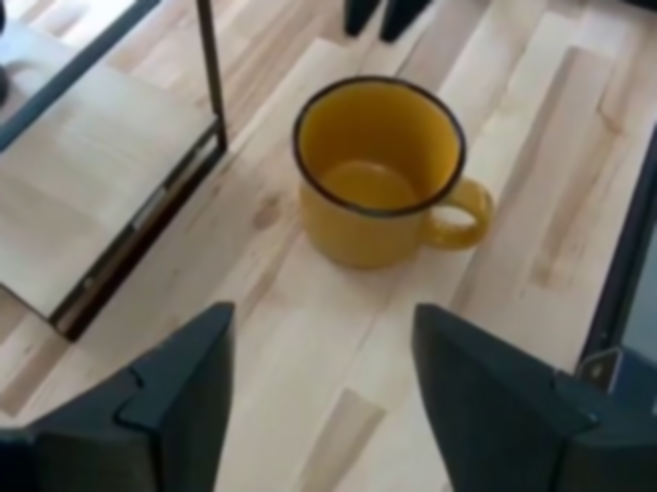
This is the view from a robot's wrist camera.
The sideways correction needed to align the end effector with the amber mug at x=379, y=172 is 0.061 metres right.
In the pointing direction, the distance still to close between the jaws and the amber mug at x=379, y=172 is 0.304 metres.
